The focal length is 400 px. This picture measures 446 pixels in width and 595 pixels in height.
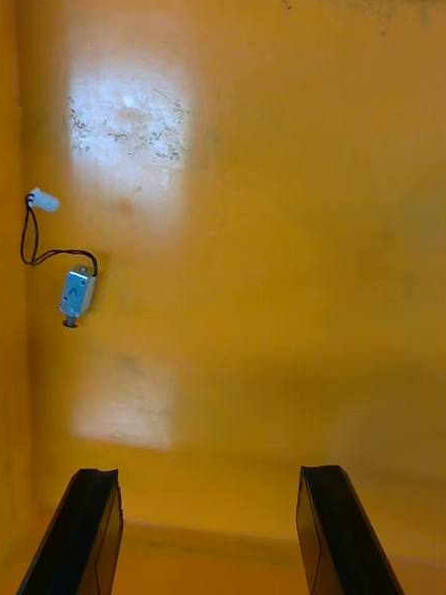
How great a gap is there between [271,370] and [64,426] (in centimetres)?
11.3

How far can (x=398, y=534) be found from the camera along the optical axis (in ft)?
0.717

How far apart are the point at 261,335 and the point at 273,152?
0.269 feet

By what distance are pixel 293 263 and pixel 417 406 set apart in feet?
0.310

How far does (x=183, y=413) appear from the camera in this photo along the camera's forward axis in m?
0.204

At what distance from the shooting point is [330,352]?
19.1 cm

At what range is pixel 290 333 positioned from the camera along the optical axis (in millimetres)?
189

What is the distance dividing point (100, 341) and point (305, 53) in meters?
0.155

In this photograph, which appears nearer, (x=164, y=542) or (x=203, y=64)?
(x=203, y=64)

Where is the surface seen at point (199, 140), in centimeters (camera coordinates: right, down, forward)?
(-1.0, -6.6, 16.7)

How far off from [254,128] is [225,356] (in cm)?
10.3

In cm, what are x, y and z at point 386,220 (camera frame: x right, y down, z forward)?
(7.0, -3.3, 17.3)

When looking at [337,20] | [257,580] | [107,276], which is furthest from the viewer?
[257,580]

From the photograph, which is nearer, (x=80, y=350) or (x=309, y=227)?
(x=309, y=227)

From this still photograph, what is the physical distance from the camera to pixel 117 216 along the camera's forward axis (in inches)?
6.96

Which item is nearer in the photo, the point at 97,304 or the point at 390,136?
the point at 390,136

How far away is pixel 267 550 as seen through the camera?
0.221 metres

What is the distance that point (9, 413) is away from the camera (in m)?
0.192

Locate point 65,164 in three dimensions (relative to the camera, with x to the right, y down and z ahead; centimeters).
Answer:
(-6.9, -5.8, 17.1)

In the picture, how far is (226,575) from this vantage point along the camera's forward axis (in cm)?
20.7

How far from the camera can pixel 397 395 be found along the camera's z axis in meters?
0.195

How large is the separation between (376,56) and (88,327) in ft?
0.559

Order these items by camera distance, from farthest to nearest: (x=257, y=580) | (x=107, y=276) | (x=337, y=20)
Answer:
(x=257, y=580) → (x=107, y=276) → (x=337, y=20)
